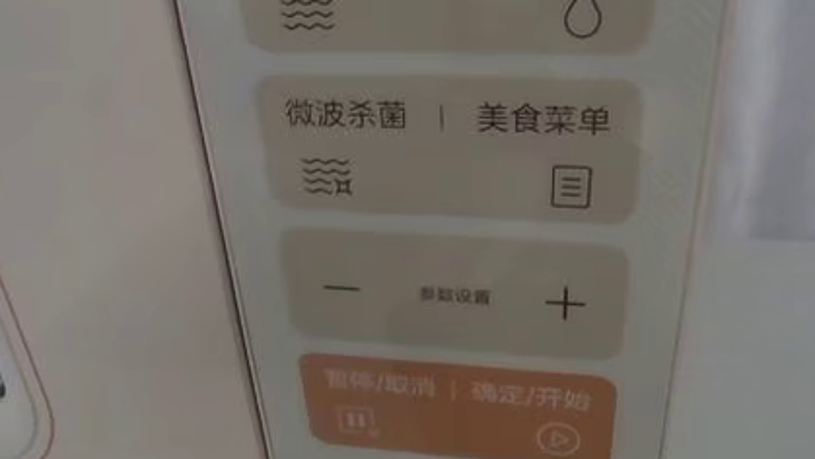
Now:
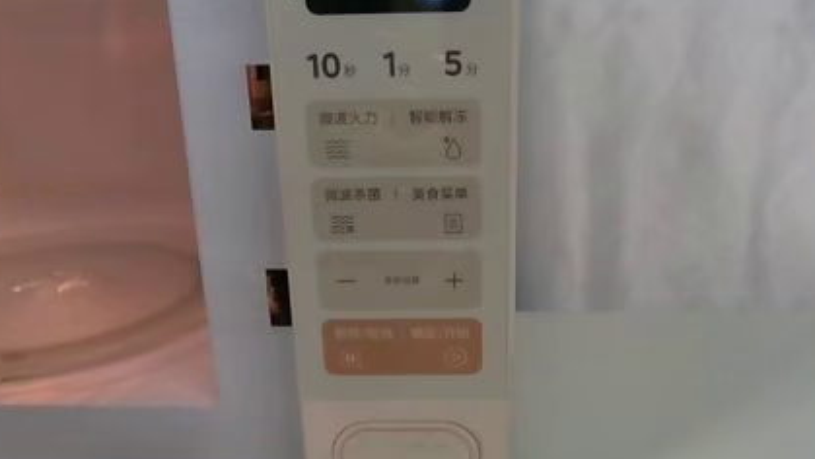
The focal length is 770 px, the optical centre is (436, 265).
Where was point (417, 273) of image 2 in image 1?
[486, 283]
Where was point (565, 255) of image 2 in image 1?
[732, 153]
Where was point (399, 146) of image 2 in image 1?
[450, 3]
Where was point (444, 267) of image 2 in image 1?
[546, 276]
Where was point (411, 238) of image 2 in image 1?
[475, 213]
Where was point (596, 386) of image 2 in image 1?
[780, 381]
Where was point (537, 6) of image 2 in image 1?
out of view
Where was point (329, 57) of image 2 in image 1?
out of view
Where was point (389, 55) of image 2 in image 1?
out of view
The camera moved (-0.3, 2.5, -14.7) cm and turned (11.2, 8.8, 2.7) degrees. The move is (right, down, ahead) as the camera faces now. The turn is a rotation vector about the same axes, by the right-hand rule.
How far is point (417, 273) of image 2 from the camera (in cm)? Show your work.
Same point in image 1: (486, 283)
Lens distortion: small
Corrected for the turn = (486, 283) rotated by (-11.2, -8.8, -2.7) degrees = (371, 437)
Parallax in y = 437 - 273 = 164 px
Pixels from centre = 437 - 265 = 172 px
Depth = (focal length · move down - pixels from centre · move ahead) / parallax = (770 · 2.5 - 172 · (-14.7)) / 164 = (1925 - (-2528.4)) / 164 = 4453.4 / 164 = 27.2 cm
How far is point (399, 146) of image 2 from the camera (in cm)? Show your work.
Same point in image 1: (450, 3)
Lens distortion: small
Corrected for the turn = (450, 3) rotated by (-11.2, -8.8, -2.7) degrees = (324, 163)
Parallax in x = 324 - 399 = -75 px
Pixels from centre = 324 - 436 = -112 px
Depth = (focal length · move right - pixels from centre · move ahead) / parallax = (770 · (-0.3) - (-112) · (-14.7)) / (-75) = (-231 - 1646.4) / (-75) = -1877.4 / (-75) = 25.0 cm
